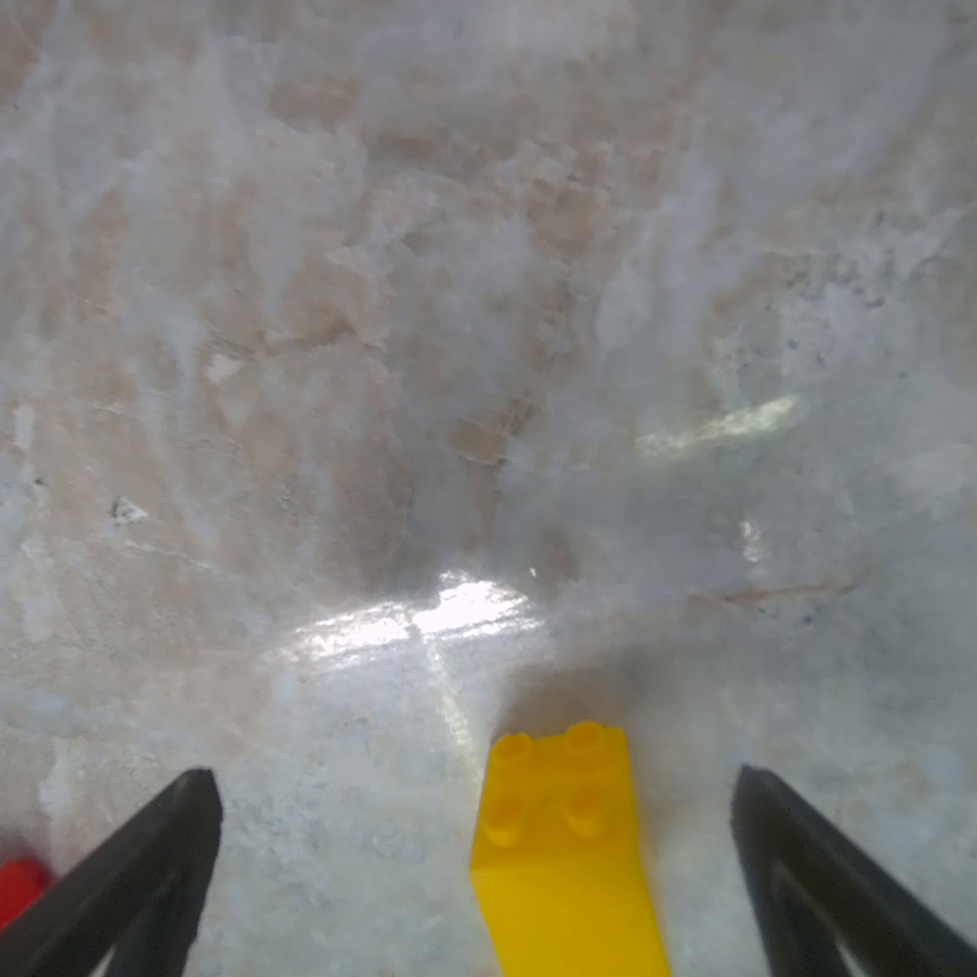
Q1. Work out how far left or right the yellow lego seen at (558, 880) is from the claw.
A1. Right 1.5cm.

